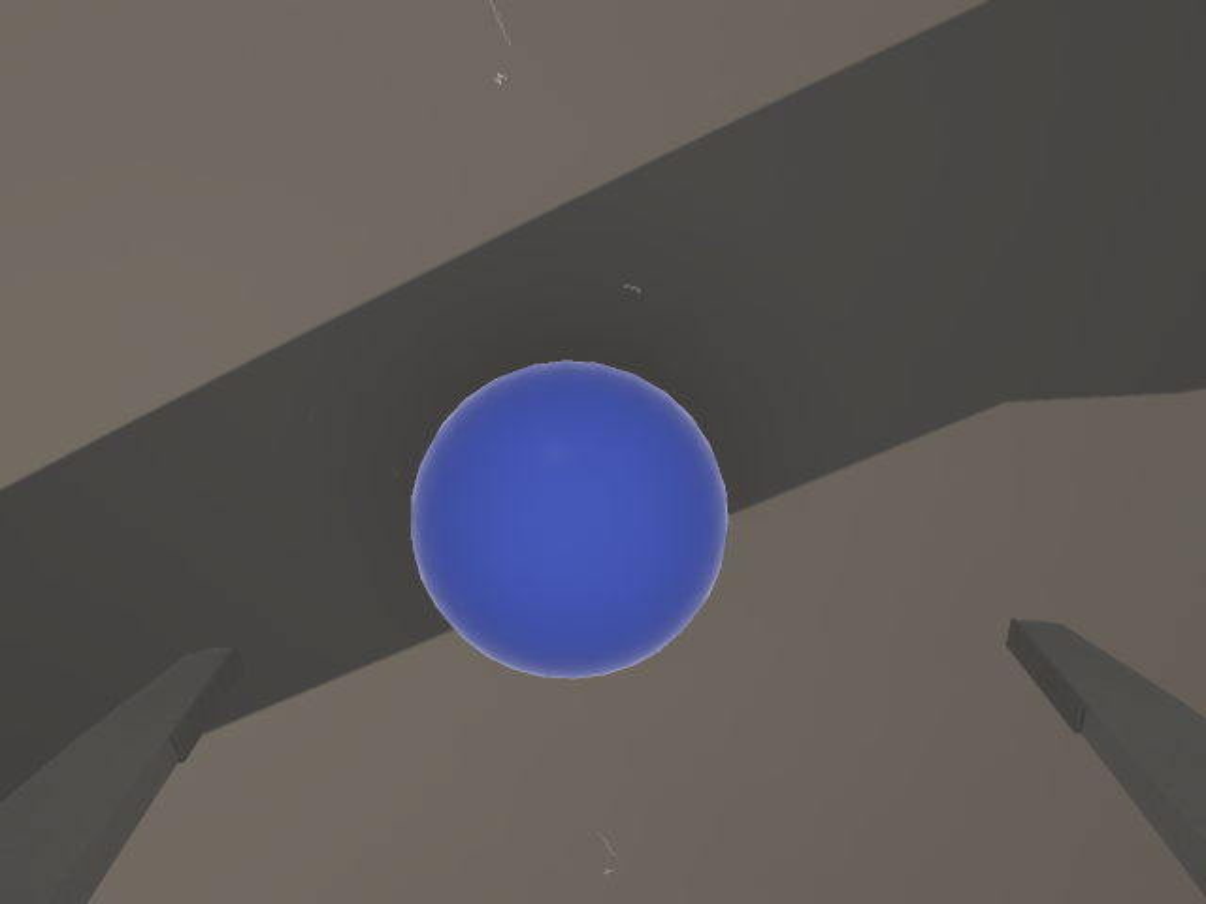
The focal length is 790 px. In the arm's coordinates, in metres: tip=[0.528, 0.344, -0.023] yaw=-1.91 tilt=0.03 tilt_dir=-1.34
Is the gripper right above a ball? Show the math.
Ball: at (570, 520)
Going straight down, the gripper lands at: (618, 606)
Error right in the image ~ -0.006 m
Error up in the image ~ 0.015 m
Image right, in the arm's axes = (cos(yaw), sin(yaw)) = (cos(-1.91), sin(-1.91)) = (-0.333, -0.943)
Image up, in the arm's axes = (-sin(yaw), cos(yaw)) = (0.943, -0.333)
Move = error right * image right + error up * image up = -0.006 * (-0.333, -0.943) + 0.015 * (0.943, -0.333) = (0.016, 0.001) m
Target = tip + move = (0.528, 0.344) + (0.016, 0.001) = (0.544, 0.345) m
Length of the move = sqrt(0.016**2 + 0.001**2) = 0.016 m
Lined up (within 0.02 m)? 0.016 < 0.02, so yes
